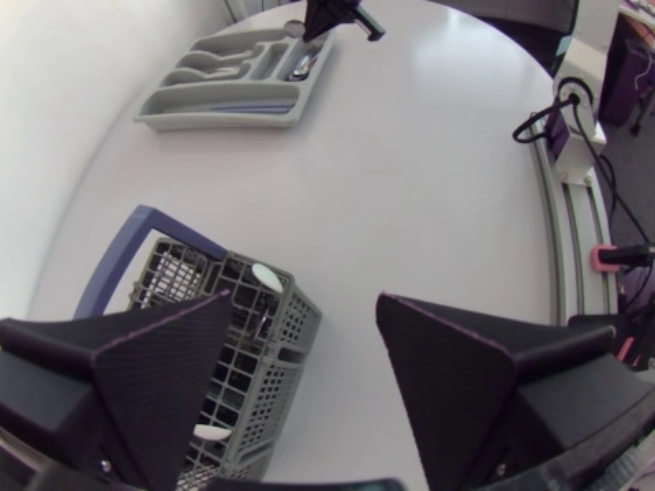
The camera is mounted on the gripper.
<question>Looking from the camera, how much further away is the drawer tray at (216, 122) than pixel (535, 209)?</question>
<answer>13.6 cm.</answer>
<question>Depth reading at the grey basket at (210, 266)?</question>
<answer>23.9 cm.</answer>
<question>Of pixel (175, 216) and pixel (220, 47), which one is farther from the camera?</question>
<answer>Pixel (220, 47).</answer>
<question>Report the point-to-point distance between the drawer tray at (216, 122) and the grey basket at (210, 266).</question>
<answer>32.5 cm.</answer>
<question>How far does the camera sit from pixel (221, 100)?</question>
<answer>50.7 cm.</answer>
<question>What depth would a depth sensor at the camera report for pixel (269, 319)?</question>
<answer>22.2 cm.</answer>
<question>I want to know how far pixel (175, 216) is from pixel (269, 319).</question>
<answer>29.8 cm.</answer>
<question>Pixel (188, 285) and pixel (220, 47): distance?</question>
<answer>62.2 cm.</answer>
